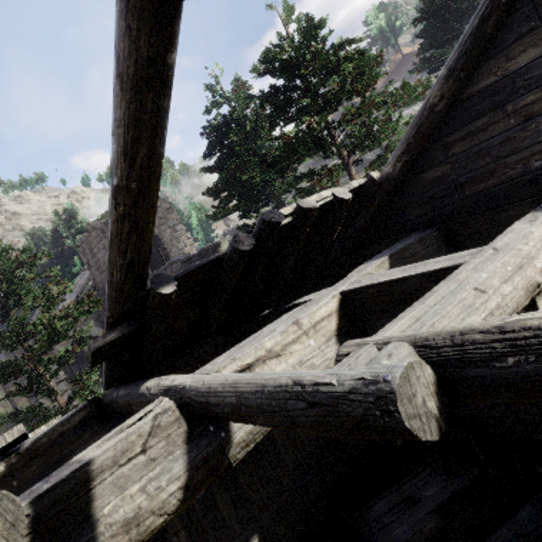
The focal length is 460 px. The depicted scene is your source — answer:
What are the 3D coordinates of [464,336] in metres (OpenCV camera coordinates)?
(1.00, 0.36, 2.63)

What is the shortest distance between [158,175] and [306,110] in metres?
10.1

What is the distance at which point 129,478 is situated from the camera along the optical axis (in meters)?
3.56

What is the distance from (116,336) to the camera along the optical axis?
15.6 ft

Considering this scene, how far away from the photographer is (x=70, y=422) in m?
5.55

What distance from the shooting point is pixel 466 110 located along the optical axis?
260 inches

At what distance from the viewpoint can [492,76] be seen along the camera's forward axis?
248 inches

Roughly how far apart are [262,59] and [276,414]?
12879mm

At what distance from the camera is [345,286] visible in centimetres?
557

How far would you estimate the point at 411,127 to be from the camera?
23.1ft

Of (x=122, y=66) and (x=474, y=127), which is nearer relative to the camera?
(x=122, y=66)

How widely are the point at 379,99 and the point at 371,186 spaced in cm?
864

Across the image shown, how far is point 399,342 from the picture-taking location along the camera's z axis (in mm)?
2922

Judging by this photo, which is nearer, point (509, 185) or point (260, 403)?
point (260, 403)

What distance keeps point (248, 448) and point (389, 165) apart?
489 cm

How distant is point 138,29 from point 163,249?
28.0 m

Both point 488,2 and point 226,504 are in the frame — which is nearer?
point 488,2

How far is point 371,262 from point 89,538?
15.1 ft

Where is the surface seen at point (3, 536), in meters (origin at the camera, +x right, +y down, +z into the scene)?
(-1.62, 1.62, 2.50)

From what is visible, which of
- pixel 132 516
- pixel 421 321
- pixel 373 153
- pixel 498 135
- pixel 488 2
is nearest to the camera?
pixel 421 321

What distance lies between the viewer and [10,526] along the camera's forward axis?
2.57 meters

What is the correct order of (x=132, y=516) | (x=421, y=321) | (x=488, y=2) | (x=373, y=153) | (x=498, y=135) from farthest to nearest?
(x=373, y=153)
(x=498, y=135)
(x=488, y=2)
(x=132, y=516)
(x=421, y=321)

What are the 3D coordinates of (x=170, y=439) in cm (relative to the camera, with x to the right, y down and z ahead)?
(-89, 148, 386)
